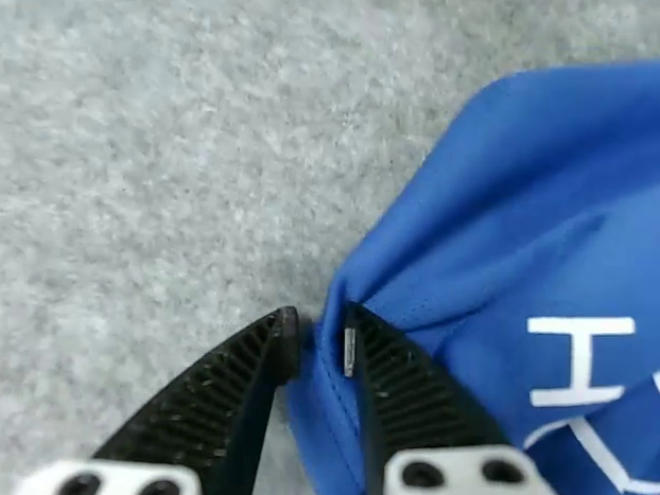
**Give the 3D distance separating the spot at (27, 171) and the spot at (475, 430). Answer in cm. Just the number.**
11.7

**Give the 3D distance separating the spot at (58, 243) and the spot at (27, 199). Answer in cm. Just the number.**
1.3

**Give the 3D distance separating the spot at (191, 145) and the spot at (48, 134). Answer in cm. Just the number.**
3.5

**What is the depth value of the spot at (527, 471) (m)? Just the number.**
0.074

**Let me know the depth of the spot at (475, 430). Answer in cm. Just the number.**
8.4

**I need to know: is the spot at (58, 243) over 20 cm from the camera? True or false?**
false

